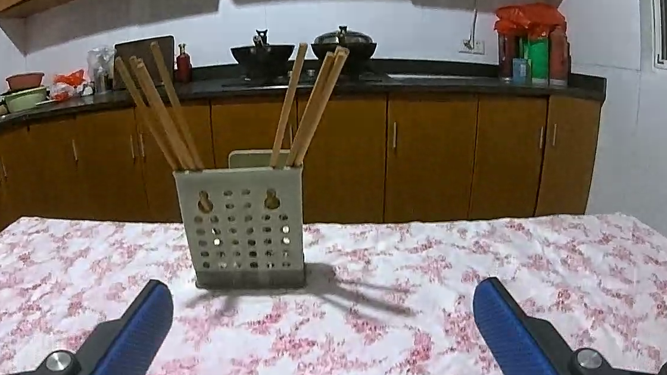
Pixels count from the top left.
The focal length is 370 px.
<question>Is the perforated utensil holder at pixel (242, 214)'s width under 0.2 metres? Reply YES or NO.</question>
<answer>YES</answer>
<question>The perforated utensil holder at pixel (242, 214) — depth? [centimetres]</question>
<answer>Roughly 37 centimetres.</answer>
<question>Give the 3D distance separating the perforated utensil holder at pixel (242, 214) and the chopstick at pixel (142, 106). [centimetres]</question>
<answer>About 15 centimetres.</answer>
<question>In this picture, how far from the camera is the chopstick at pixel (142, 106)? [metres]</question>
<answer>It's about 0.32 metres away.</answer>
